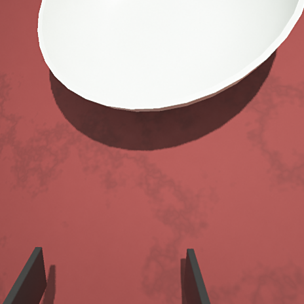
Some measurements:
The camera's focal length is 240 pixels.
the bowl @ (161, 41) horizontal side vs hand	Right.
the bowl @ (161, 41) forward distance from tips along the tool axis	9 cm.
